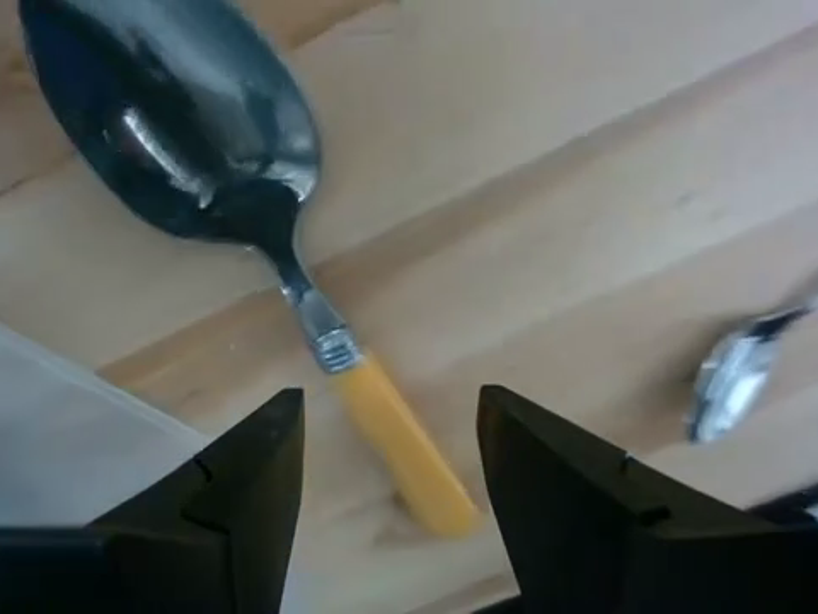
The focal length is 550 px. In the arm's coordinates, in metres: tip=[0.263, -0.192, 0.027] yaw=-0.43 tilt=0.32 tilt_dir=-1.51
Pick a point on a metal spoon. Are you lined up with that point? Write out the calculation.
Metal spoon: pixel (178, 111)
Going straight down, the gripper lands at: (361, 301)
Error right in the picture ≈ -0.035 m
Error up in the picture ≈ 0.051 m
Picture right, in the arm's axes = (cos(yaw), sin(yaw)) = (cos(-0.43), sin(-0.43)) = (0.909, -0.417)
Picture up, in the arm's axes = (-sin(yaw), cos(yaw)) = (0.417, 0.909)
Move = error right × picture right + error up × picture up = -0.035 × (0.909, -0.417) + 0.051 × (0.417, 0.909) = (-0.011, 0.061) m
Goal = tip + move = (0.263, -0.192) + (-0.011, 0.061) = (0.252, -0.131) m
Distance to move = √((-0.011)² + 0.061²) = 0.062 m
Lined up (within 0.02 m)? 0.062 ≥ 0.02, so no
